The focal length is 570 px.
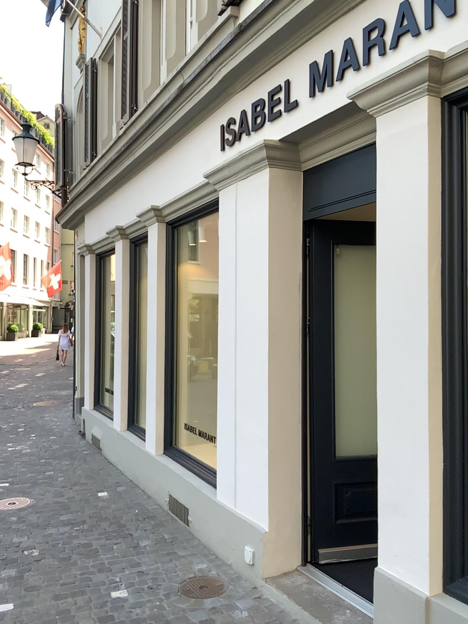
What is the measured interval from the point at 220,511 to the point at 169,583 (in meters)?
0.59

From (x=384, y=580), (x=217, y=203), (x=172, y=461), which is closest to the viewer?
(x=384, y=580)

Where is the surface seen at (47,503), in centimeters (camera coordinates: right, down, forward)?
(-163, 168, 502)

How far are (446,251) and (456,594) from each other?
1.39m

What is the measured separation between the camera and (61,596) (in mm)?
3379

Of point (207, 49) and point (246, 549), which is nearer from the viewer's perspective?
point (246, 549)

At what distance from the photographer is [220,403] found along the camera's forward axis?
12.4 feet

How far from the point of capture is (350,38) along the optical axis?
2740 mm

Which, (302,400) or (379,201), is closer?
(379,201)

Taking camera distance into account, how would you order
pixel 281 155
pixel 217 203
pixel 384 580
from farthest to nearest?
pixel 217 203
pixel 281 155
pixel 384 580

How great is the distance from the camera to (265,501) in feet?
11.5

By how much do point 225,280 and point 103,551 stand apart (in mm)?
2081

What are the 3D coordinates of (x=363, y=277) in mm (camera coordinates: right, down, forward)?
(876, -230, 3826)

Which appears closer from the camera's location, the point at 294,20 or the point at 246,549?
the point at 294,20

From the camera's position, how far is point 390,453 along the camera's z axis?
8.16 feet

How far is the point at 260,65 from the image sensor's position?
344 centimetres

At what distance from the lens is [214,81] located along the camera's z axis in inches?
149

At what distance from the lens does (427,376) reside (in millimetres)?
2369

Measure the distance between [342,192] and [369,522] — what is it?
82.8 inches

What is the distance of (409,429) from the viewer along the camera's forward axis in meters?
2.41

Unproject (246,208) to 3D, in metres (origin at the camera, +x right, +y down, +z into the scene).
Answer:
(0.08, -0.66, 3.65)

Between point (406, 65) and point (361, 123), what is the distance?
0.67 meters

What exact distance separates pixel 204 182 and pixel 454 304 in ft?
7.71
